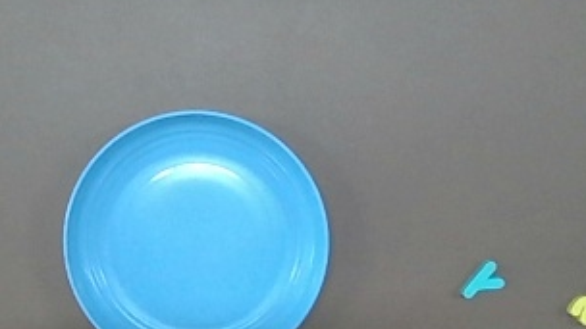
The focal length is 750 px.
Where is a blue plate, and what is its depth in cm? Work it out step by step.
Position in the image: (197, 218)
Edges: (64, 242), (328, 242)
Size in pixels = 328 - 64 = 264 px
Actual size ~ 19.7 cm
Distance from the camera = focal length * actual size / size in pixels = 750 * 19.7 / 264 = 56.0 cm
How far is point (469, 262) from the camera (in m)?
0.584
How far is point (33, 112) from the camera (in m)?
0.569
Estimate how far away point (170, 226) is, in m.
0.573
